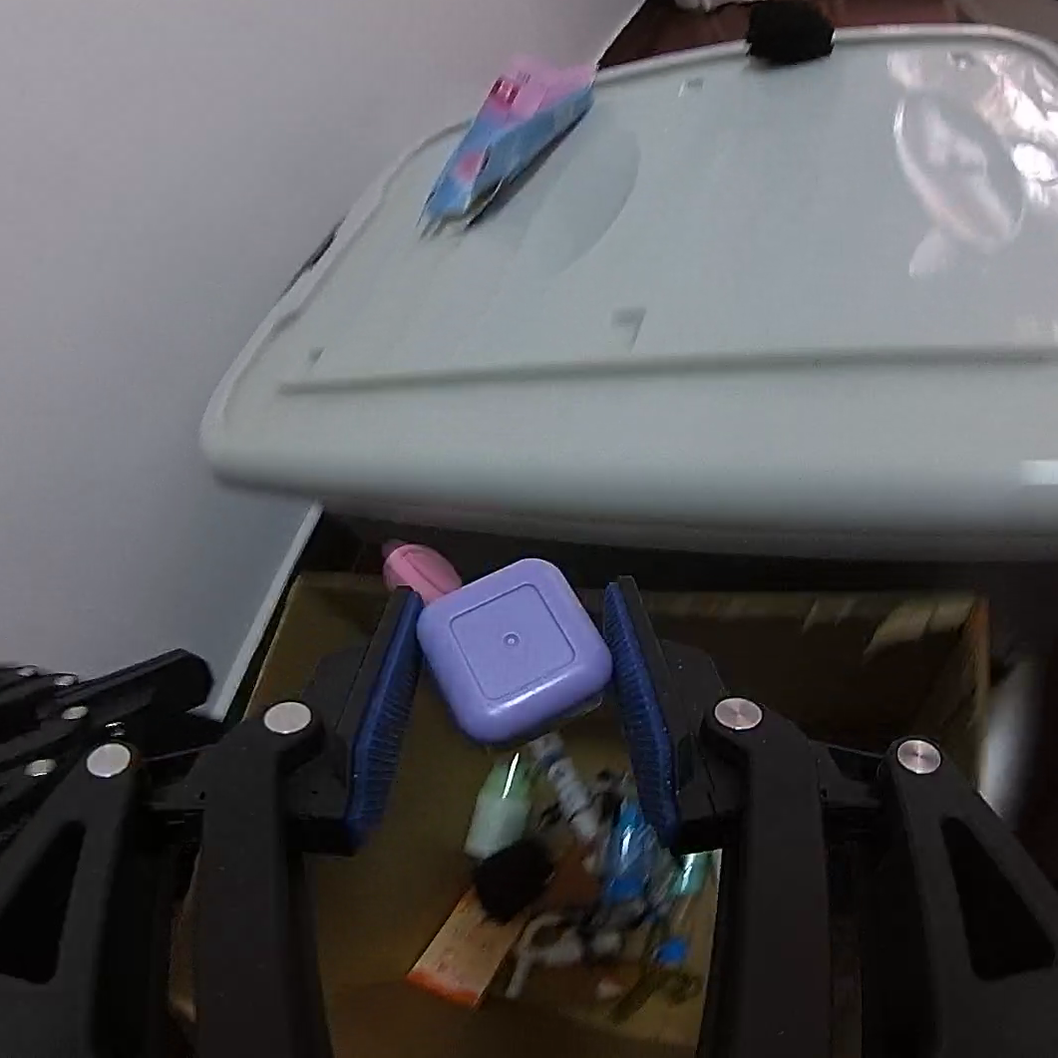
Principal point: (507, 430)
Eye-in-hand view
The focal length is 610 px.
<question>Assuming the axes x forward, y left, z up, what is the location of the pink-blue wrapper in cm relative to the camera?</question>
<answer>(39.5, 1.1, 21.7)</answer>
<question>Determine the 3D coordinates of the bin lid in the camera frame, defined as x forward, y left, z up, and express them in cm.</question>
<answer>(24.2, -13.0, 7.6)</answer>
